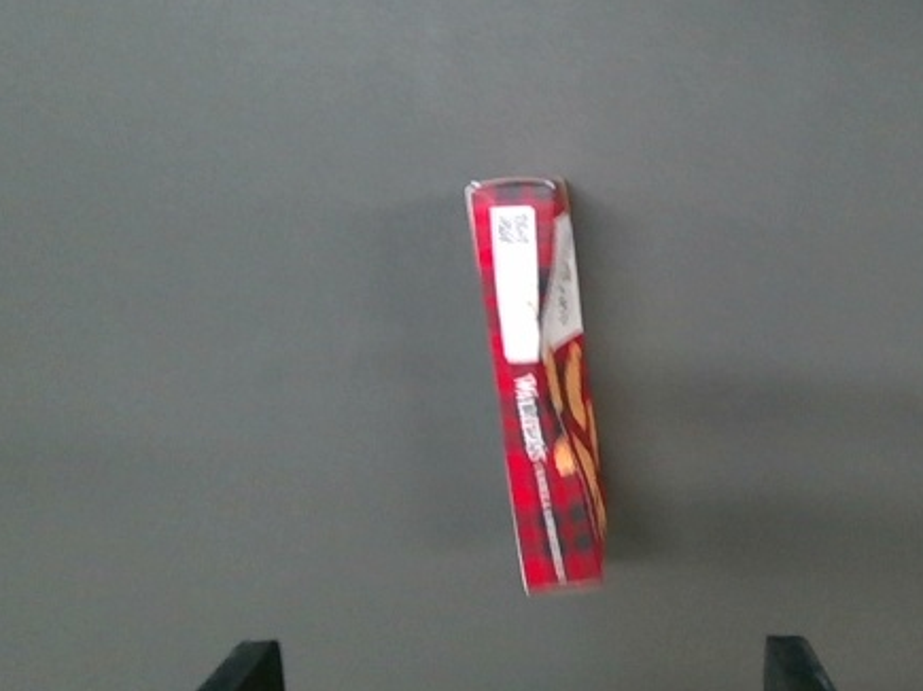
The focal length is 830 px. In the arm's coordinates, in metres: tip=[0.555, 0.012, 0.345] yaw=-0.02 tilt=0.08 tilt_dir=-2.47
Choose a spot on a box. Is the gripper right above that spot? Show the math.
Box: pixel (518, 215)
Spot straight below the gripper: (590, 343)
Error right in the picture: about -0.029 m
Error up in the picture: about 0.078 m
Picture right, in the arm's axes = (cos(yaw), sin(yaw)) = (cos(-0.02), sin(-0.02)) = (1.000, -0.020)
Picture up, in the arm's axes = (-sin(yaw), cos(yaw)) = (0.020, 1.000)
Move = error right * picture right + error up * picture up = -0.029 * (1.000, -0.020) + 0.078 * (0.020, 1.000) = (-0.027, 0.079) m
New position = tip + move = (0.555, 0.012) + (-0.027, 0.079) = (0.528, 0.091) m
Distance to move = sqrt((-0.027)^2 + 0.079^2) = 0.083 m
Lined up (within 0.02 m)? 0.083 >= 0.02, so no
